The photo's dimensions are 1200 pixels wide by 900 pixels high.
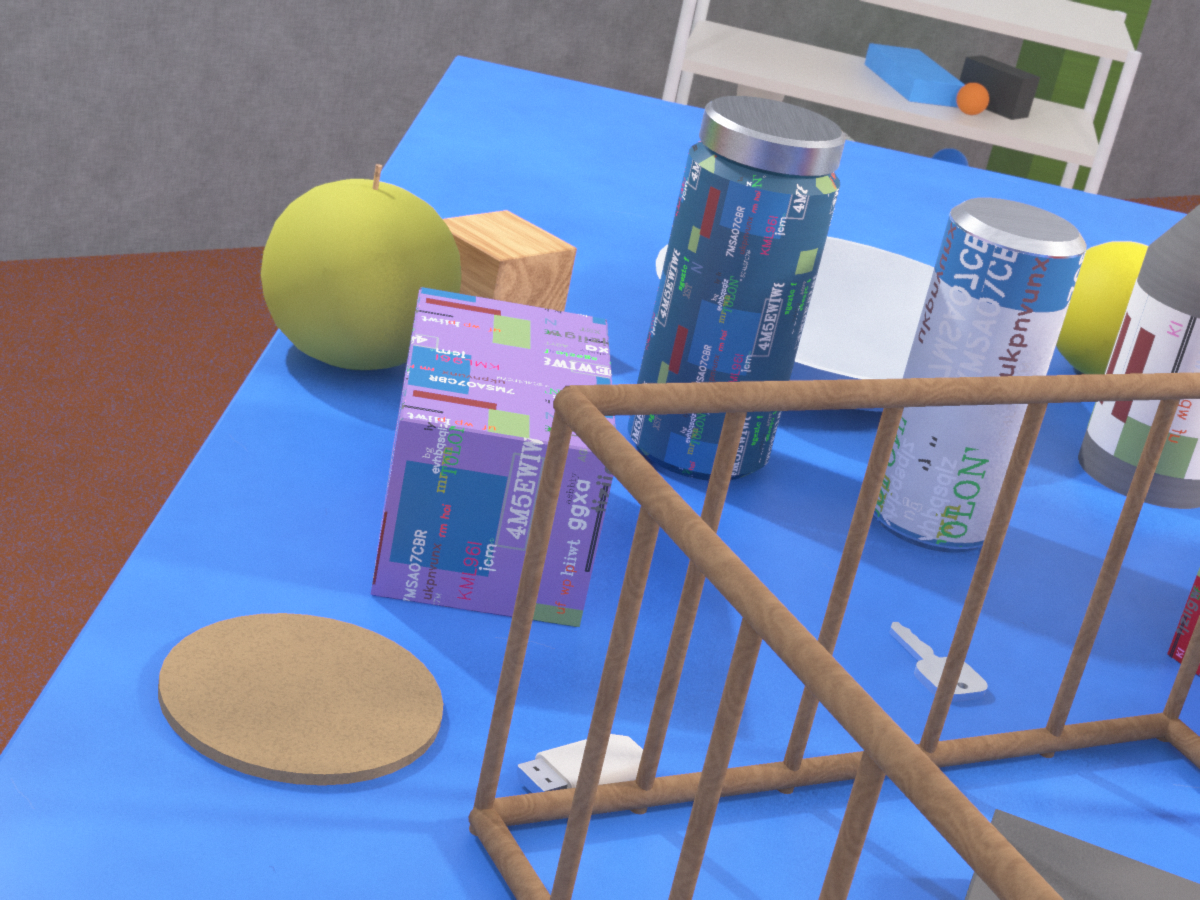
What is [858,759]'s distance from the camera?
62.5 cm

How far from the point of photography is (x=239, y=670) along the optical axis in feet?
2.005

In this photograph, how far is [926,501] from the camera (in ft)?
2.552

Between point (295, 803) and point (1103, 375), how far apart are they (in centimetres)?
27.0

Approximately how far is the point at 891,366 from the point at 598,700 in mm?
487

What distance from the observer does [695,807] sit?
454mm

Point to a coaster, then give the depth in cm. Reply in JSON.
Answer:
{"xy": [300, 699], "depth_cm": 60.4}

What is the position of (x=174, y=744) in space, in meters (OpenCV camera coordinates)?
(-0.124, 0.086, 0.578)

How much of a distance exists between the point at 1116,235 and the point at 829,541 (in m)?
0.542

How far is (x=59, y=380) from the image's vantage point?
9.001 feet

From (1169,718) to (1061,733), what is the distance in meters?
0.049

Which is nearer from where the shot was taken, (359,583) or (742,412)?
(742,412)

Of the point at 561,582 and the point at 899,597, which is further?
the point at 899,597

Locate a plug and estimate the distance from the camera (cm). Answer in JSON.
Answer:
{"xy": [567, 763], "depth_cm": 59.5}

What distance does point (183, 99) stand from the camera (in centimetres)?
312.4

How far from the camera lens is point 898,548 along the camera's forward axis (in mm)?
785

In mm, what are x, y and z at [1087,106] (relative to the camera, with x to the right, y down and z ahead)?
(694, -489, 2814)

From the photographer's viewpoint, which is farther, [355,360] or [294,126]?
[294,126]

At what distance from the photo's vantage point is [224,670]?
61.0 cm
